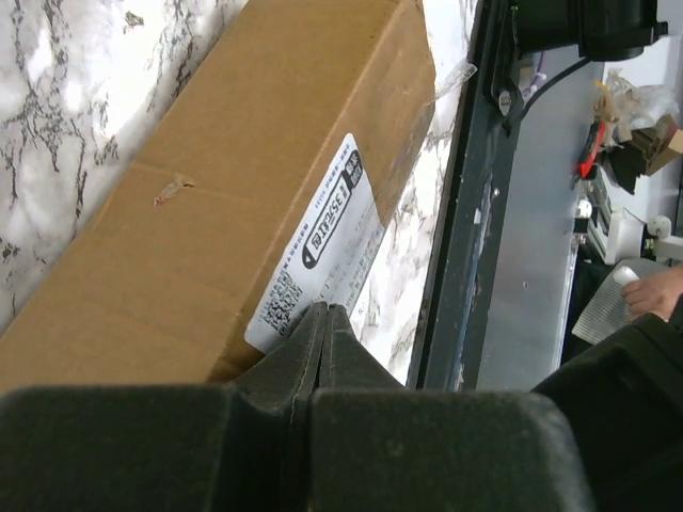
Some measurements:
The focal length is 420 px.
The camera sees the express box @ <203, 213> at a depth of 5 in.
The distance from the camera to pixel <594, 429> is 4 in.
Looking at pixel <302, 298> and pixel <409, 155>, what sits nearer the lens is pixel <302, 298>.
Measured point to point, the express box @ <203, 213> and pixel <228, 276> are 1 in apart.
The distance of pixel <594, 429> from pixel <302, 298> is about 3 in.
